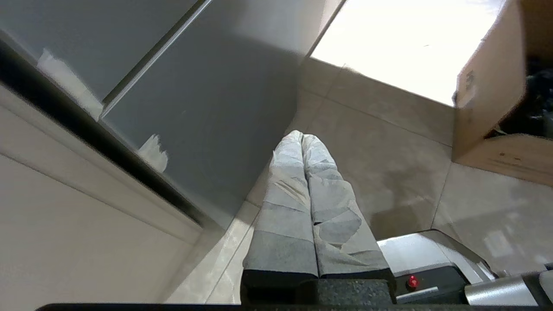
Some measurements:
Is the surface at [194, 141] or the surface at [95, 27] the nearer one? -> The surface at [95, 27].
distance camera the surface at [442, 77] -> 1260 millimeters.
depth from camera for the surface at [13, 119] -> 356 millimeters.
Measured from the camera, is the surface at [38, 271] farther than the surface at [385, 201]? (Y/N) -> N.
Range to the surface at [170, 91]? -> 464 millimeters.
